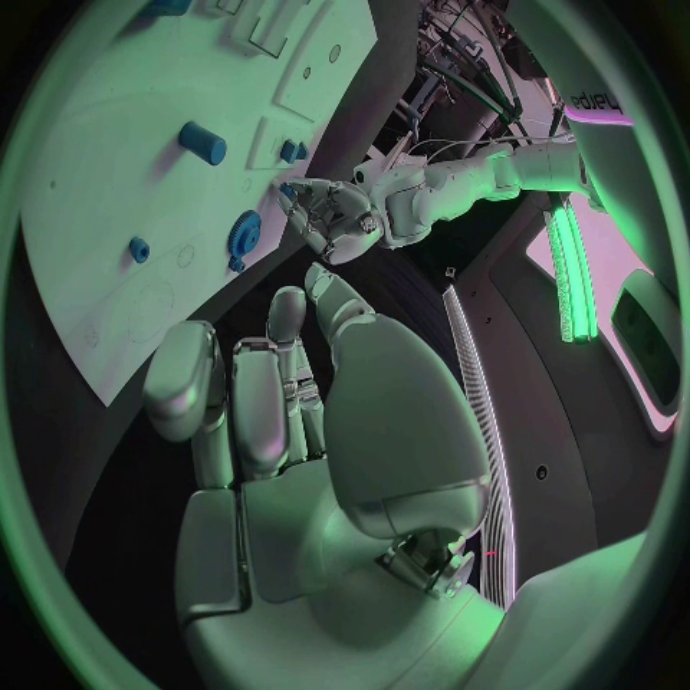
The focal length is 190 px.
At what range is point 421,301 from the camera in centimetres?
207.1

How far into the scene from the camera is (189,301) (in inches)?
8.36

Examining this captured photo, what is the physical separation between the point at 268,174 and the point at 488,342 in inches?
90.73

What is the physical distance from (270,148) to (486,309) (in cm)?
255.8

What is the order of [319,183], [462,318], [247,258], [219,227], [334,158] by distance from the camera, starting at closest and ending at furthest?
[219,227] < [319,183] < [247,258] < [334,158] < [462,318]

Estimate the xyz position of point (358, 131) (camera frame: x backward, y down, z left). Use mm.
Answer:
(-381, -440, -50)

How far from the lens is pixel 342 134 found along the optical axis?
1.076 feet

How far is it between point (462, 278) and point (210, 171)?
129.72 inches

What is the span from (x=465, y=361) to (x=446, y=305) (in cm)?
105.1

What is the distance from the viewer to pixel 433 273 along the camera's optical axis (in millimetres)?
2799

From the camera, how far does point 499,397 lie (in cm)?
137.8

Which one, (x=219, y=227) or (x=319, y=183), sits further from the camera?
(x=319, y=183)

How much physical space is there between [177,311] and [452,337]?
266.2cm

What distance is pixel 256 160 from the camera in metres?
0.172

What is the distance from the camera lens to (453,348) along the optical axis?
210.5cm

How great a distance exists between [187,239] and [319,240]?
168mm

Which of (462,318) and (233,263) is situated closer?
(233,263)

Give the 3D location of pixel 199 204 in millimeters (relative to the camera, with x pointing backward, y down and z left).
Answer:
(-144, -112, 141)

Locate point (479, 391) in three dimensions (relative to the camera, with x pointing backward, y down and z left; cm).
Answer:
(-159.8, 37.7, -138.7)

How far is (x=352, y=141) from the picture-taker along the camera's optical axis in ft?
1.318

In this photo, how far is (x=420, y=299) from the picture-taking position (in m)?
2.069

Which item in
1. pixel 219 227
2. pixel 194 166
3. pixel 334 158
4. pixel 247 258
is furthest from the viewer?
pixel 334 158
